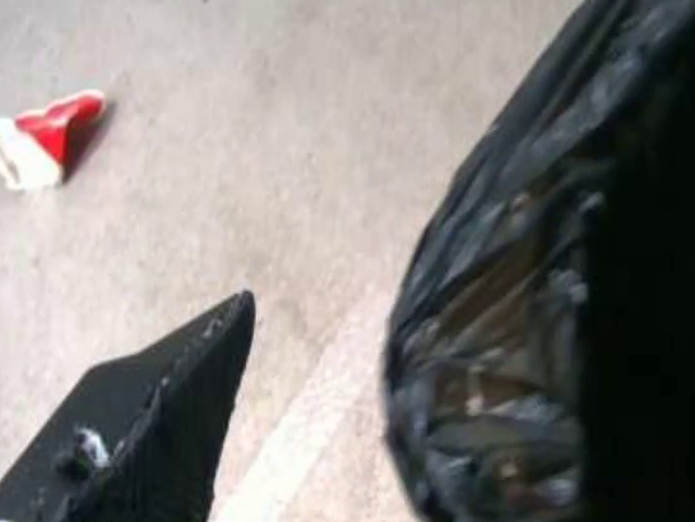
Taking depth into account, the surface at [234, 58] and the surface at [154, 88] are 109 millimeters apart.
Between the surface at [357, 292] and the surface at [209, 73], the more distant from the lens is the surface at [209, 73].
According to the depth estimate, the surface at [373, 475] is 385 millimeters from the camera.
